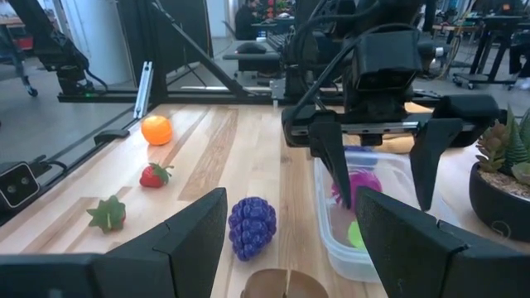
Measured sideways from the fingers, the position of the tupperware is 58 millimeters to the right.
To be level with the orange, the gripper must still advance 366 millimeters.
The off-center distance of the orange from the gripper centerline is 204 millimeters to the left.
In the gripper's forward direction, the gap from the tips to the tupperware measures 77 millimeters.
